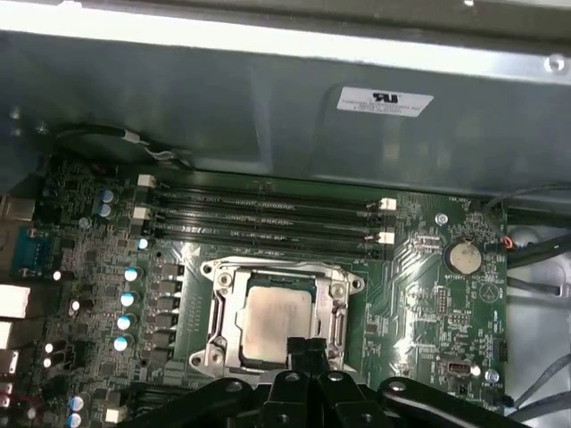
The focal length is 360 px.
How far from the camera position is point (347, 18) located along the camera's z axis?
83 mm

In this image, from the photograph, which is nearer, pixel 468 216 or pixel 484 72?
pixel 484 72

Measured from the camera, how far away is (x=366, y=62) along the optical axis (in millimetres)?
83

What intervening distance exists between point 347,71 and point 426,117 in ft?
0.139

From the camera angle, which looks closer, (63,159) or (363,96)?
(363,96)

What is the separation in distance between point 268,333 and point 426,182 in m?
0.133

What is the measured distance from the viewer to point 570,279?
240 mm

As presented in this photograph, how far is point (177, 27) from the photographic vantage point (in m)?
0.083

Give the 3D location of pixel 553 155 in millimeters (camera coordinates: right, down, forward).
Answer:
(120, -28, 155)

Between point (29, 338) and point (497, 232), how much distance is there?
0.284 meters

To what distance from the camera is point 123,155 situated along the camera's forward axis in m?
0.216

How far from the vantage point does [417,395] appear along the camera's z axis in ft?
0.337

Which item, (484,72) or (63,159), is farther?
(63,159)

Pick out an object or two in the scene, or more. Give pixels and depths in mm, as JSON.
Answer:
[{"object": "cpu cover", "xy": [219, 312], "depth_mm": 215}, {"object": "coin battery", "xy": [463, 257], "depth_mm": 219}]

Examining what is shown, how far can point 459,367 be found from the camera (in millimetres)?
204

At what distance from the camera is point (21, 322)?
7.71 inches

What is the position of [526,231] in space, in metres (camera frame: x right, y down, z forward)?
(0.169, 0.009, 0.243)

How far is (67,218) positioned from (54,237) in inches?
0.55
